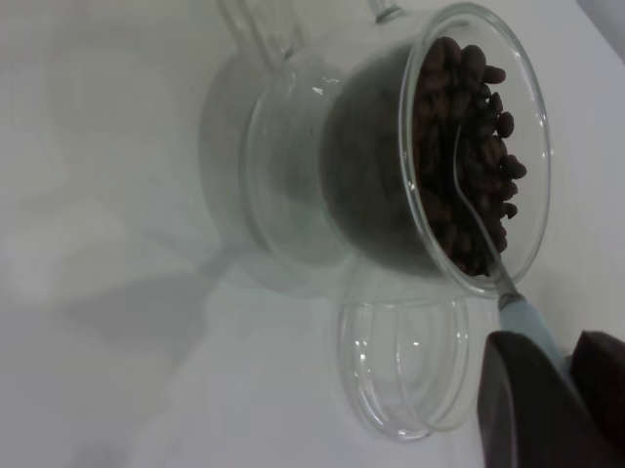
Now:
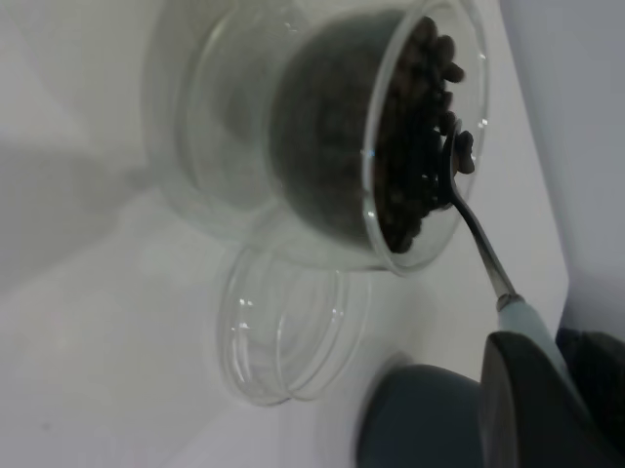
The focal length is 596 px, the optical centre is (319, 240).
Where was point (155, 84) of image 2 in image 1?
[212, 184]
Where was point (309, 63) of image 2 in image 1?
[339, 123]
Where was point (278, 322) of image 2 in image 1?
[397, 359]
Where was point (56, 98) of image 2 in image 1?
[129, 230]
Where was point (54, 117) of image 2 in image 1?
[132, 246]
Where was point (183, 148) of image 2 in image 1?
[254, 231]
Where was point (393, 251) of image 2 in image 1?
[478, 275]
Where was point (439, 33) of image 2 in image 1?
[461, 46]
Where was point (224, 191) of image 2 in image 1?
[304, 255]
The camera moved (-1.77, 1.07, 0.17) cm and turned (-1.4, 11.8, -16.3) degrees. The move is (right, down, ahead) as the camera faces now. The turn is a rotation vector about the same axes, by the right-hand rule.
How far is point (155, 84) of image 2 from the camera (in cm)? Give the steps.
Same point in image 1: (212, 184)
Lens distortion: small
Without the rotation = (212, 184) rotated by (1.4, -11.8, 16.3) degrees = (104, 118)
Disparity in x = 104 - 155 = -51 px
Pixels from centre = 104 - 319 = -215 px
Depth = (focal length · move right - pixels from centre · move ahead) / disparity = (596 · (-1.77) - (-215) · 0.17) / (-51) = (-1054.92 - (-36.55)) / (-51) = -1018.37 / (-51) = 20.0 cm
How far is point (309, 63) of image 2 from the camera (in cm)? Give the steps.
Same point in image 1: (339, 123)
Lens distortion: small
Without the rotation = (339, 123) rotated by (1.4, -11.8, 16.3) degrees = (252, 100)
Disparity in x = 252 - 309 = -57 px
Pixels from centre = 252 - 319 = -67 px
Depth = (focal length · move right - pixels from centre · move ahead) / disparity = (596 · (-1.77) - (-67) · 0.17) / (-57) = (-1054.92 - (-11.39)) / (-57) = -1043.53 / (-57) = 18.3 cm
